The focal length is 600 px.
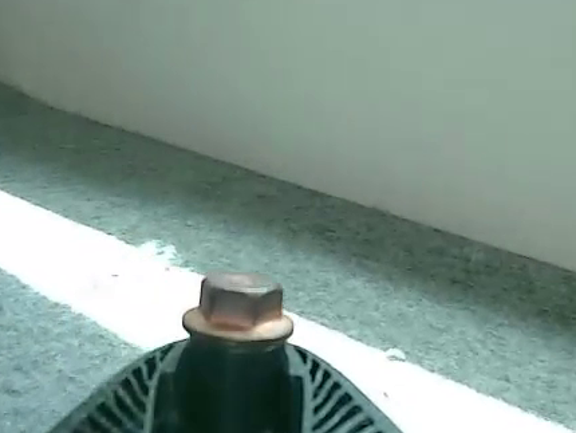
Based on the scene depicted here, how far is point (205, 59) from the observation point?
0.556 m

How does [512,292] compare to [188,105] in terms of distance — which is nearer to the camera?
[512,292]

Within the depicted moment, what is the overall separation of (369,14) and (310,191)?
0.504 feet

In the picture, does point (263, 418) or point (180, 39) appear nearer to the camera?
point (263, 418)

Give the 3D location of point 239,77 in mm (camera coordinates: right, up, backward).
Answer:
(-44, 124, -544)

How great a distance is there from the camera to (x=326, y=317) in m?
0.372

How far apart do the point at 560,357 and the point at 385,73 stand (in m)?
0.240

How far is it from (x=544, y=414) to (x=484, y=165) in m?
0.204

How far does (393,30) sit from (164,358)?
393mm

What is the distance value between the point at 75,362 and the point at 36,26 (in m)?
0.468

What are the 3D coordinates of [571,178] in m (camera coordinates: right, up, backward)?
(0.198, 0.026, -0.434)

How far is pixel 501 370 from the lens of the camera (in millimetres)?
344

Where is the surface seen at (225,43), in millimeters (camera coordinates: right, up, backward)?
(-55, 152, -538)

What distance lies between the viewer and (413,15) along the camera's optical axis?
0.449 metres

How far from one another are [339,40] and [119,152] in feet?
0.774

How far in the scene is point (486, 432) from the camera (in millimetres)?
300

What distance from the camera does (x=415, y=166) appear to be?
0.489m

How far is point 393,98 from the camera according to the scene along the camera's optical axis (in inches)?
18.82

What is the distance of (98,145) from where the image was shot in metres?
0.588

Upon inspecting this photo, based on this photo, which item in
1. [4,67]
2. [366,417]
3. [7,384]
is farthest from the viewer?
[4,67]

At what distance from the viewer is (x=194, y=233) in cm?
44.9

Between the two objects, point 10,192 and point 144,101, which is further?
point 144,101

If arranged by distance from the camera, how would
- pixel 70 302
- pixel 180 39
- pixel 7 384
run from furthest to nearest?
pixel 180 39
pixel 70 302
pixel 7 384
